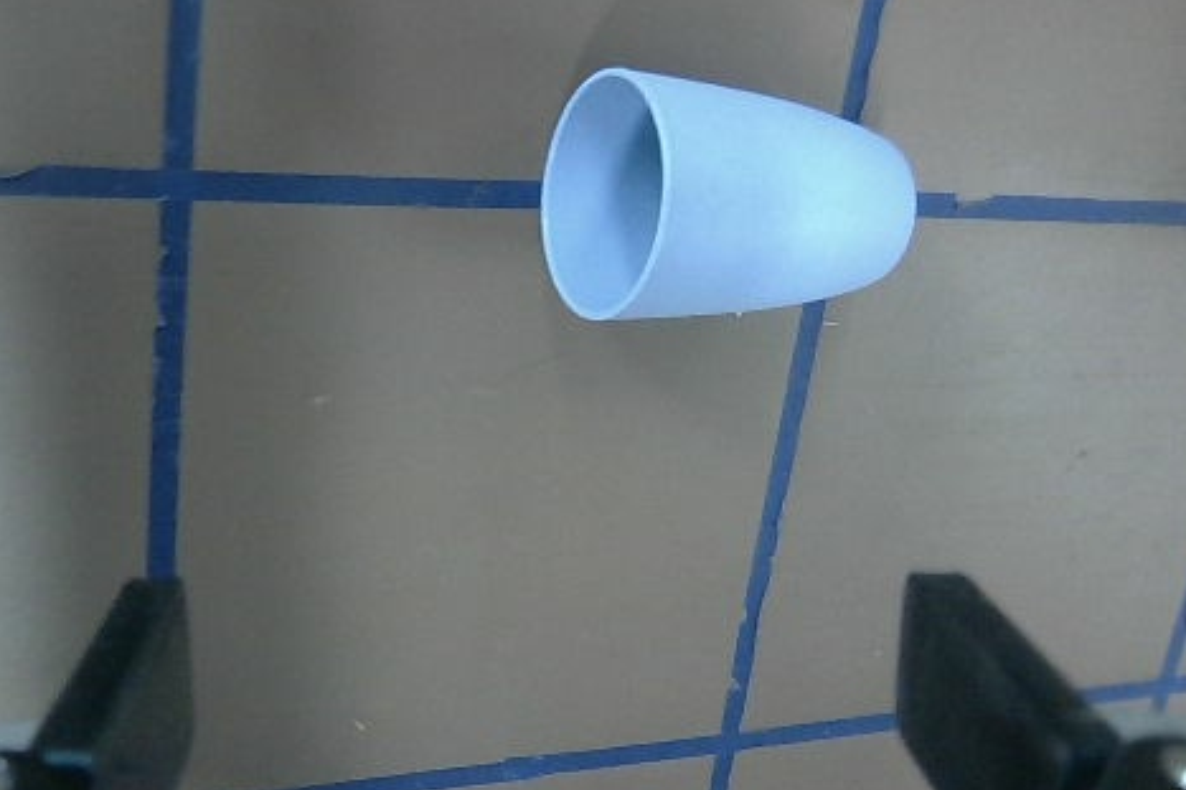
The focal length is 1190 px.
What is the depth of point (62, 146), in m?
0.361
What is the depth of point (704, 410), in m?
0.457
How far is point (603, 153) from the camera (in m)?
0.405
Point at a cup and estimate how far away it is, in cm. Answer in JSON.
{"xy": [699, 199], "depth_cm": 34.2}
